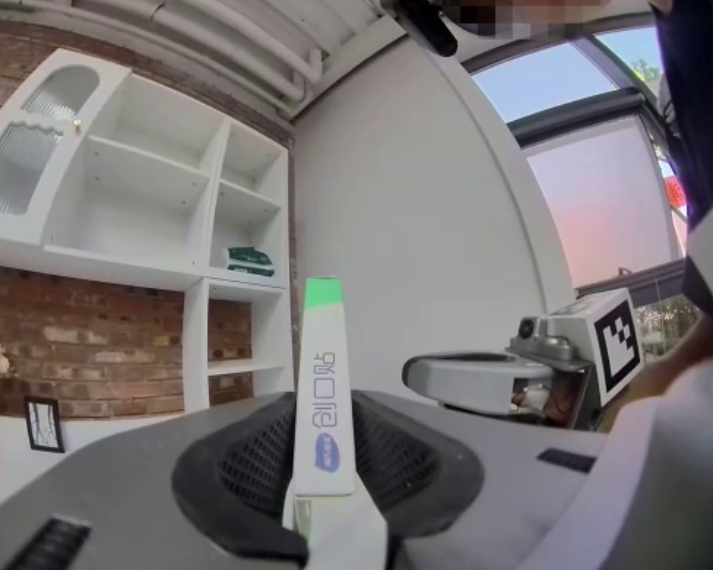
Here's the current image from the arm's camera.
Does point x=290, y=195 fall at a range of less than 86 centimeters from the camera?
no
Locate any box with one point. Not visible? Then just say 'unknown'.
x=325, y=388
